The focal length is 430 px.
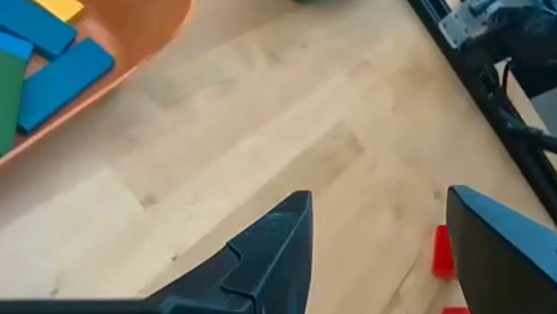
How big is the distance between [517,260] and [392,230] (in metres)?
0.453

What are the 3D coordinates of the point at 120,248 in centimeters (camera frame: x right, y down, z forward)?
(-11.9, 6.9, 34.9)

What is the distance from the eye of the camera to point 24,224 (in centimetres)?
32.3

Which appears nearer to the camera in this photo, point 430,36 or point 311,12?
point 311,12

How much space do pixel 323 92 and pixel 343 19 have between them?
0.130 m

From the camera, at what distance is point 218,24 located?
460 mm

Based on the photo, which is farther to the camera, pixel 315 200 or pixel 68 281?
pixel 315 200

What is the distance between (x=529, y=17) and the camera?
569mm

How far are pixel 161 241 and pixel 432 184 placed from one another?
366 mm

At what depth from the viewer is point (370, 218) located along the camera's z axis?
19.28 inches

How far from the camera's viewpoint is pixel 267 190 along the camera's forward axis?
0.431m

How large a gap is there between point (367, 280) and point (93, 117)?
0.310 m

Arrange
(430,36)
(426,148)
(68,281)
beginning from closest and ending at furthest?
(68,281)
(426,148)
(430,36)

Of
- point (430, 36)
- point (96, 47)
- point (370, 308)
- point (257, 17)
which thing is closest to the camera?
point (96, 47)

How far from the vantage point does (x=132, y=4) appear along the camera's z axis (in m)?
0.357

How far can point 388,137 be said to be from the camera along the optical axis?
1.796 ft

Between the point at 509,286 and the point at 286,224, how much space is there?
0.041 metres

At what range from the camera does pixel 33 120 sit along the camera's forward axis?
328 millimetres

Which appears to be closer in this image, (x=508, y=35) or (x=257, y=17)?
(x=257, y=17)

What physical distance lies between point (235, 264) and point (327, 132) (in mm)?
433

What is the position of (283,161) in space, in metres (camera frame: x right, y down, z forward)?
(0.007, 0.005, 0.452)

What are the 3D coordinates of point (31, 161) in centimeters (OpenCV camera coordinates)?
(-17.7, 0.3, 33.5)

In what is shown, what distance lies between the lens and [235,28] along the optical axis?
47.2cm
